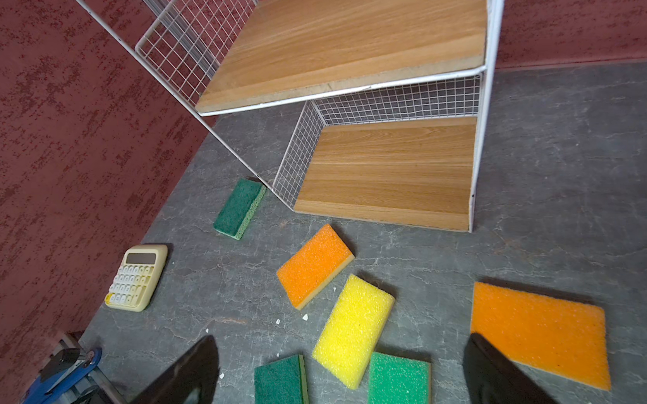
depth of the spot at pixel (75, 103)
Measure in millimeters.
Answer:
588 mm
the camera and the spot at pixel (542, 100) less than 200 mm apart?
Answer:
No
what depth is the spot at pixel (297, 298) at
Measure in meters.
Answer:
0.394 m
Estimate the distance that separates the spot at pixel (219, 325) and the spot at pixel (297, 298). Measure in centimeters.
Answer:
16.3 cm
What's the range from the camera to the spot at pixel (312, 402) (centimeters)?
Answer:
33.9 cm
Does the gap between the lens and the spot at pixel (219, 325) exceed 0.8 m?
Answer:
No
